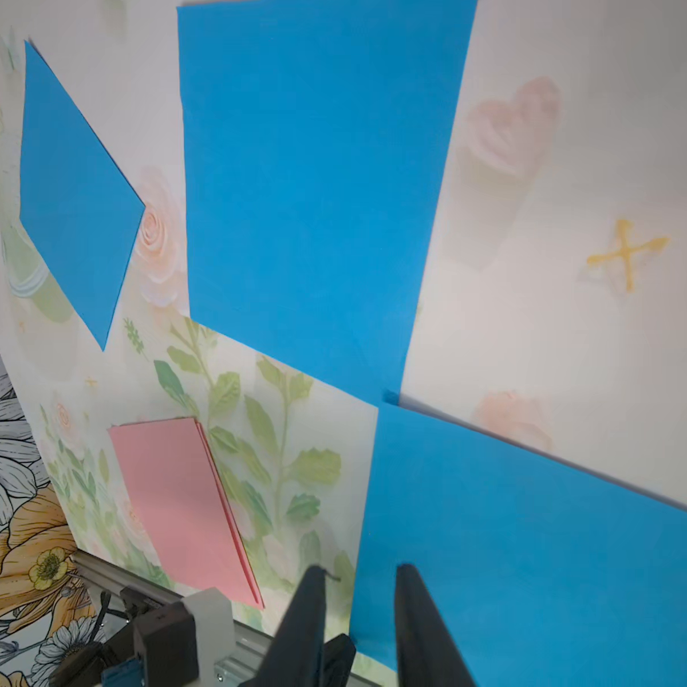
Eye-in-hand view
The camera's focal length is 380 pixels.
After flipping this image so top swaps with bottom, is the pink paper at (165,459) on the left or right?
Answer:
left
Was the camera aimed too far right to have the pink paper at (165,459) centred?
Answer:
yes
